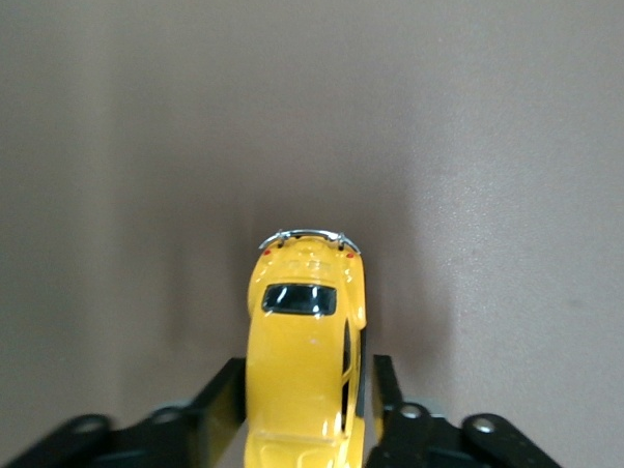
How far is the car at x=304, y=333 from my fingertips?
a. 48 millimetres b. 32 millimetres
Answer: a.
